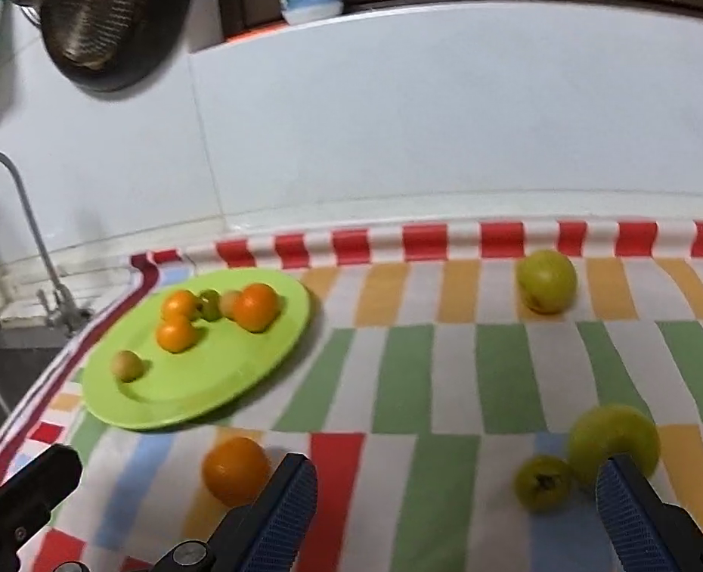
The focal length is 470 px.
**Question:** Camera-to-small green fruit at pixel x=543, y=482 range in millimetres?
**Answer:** Its depth is about 195 millimetres.

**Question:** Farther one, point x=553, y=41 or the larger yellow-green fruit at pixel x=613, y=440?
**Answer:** Point x=553, y=41.

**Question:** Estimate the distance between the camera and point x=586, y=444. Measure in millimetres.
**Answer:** Point x=586, y=444 sits about 193 millimetres away.

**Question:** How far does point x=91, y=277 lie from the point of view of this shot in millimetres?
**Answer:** 594 millimetres from the camera.

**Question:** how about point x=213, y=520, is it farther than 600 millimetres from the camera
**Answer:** No.

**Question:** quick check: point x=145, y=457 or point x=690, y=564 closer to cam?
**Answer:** Point x=690, y=564 is the nearer one.

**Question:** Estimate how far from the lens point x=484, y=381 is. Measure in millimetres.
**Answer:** Close to 298 millimetres.

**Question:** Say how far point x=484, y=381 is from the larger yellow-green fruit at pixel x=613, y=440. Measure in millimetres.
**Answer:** Roughly 118 millimetres.

